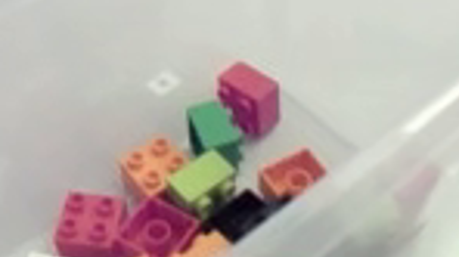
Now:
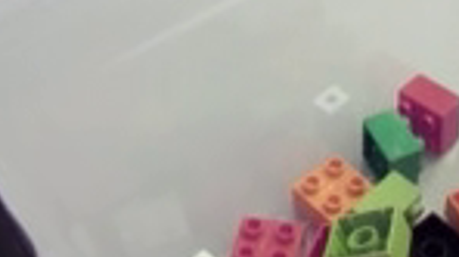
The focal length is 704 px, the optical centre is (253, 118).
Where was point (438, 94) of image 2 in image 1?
[256, 79]
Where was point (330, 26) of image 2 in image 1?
[149, 12]
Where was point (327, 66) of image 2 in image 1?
[147, 49]
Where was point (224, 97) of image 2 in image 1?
[48, 76]
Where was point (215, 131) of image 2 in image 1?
[41, 108]
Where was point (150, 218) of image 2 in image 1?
out of view
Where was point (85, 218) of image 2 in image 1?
out of view
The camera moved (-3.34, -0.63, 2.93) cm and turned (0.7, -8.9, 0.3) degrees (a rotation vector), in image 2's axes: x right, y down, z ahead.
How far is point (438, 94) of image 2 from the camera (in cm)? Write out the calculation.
Match in image 1: (256, 79)
Lens distortion: too large to triangulate
Depth ≈ 37.1 cm
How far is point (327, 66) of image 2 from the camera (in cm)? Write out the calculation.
Match in image 1: (147, 49)
Lens distortion: small
With the camera's turn undone = (147, 49) rotated by (-0.7, 8.9, -0.3) degrees = (257, 59)
Disparity in x = 257 − 327 = -70 px
Pixels from centre = 257 − 253 = 4 px
Depth = (focal length × move right − pixels from centre × move ahead) / disparity = (704 × (-3.34) − 4 × 2.93) / (-70) = (-2351.36 − 11.72) / (-70) = -2363.08 / (-70) = 33.8 cm
